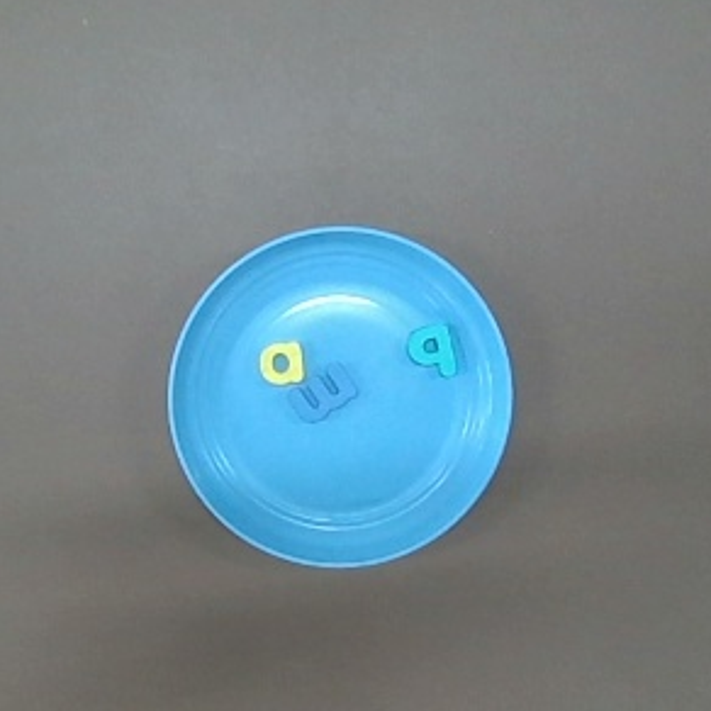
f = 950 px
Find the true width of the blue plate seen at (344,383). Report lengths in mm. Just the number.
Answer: 196
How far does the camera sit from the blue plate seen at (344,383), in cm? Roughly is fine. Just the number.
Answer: 56
